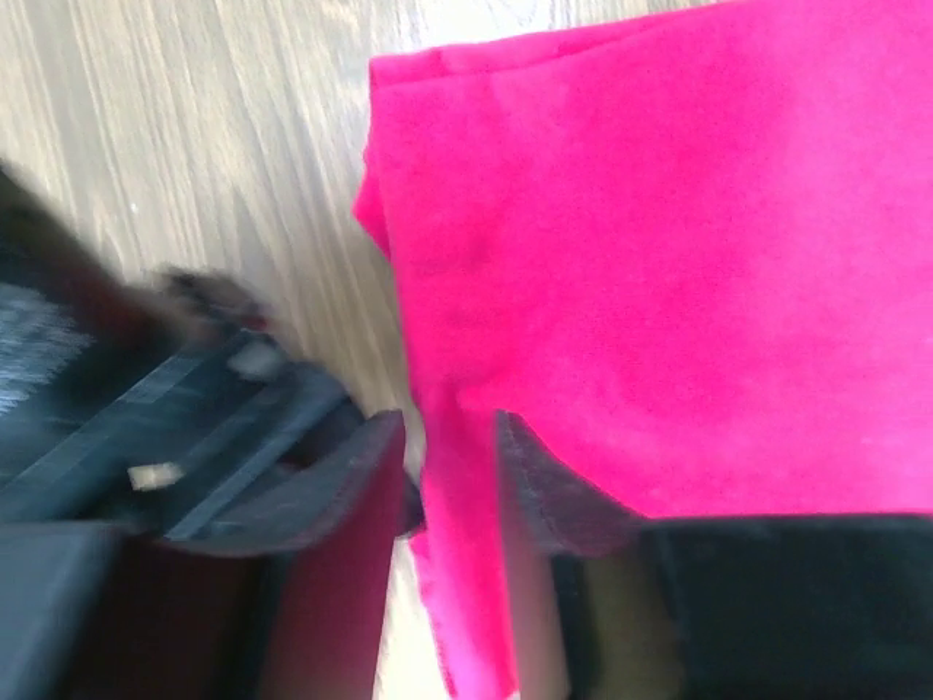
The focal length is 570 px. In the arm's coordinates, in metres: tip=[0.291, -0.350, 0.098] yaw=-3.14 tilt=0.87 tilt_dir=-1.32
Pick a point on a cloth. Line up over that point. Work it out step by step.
Cloth: pixel (649, 226)
Going straight down, the gripper lands at: (493, 397)
Offset right in the image ≈ 0.051 m
Offset up in the image ≈ 0.057 m
Image right, in the arm's axes = (cos(yaw), sin(yaw)) = (cos(-3.14), sin(-3.14)) = (-1.000, -0.002)
Image up, in the arm's axes = (-sin(yaw), cos(yaw)) = (0.002, -1.000)
Move = offset right × image right + offset up × image up = 0.051 × (-1.000, -0.002) + 0.057 × (0.002, -1.000) = (-0.051, -0.057) m
Goal = tip + move = (0.291, -0.350) + (-0.051, -0.057) = (0.240, -0.407) m
Length of the move = √((-0.051)² + (-0.057)²) = 0.076 m
Lined up already (within 0.02 m)? 0.076 ≥ 0.02, so no
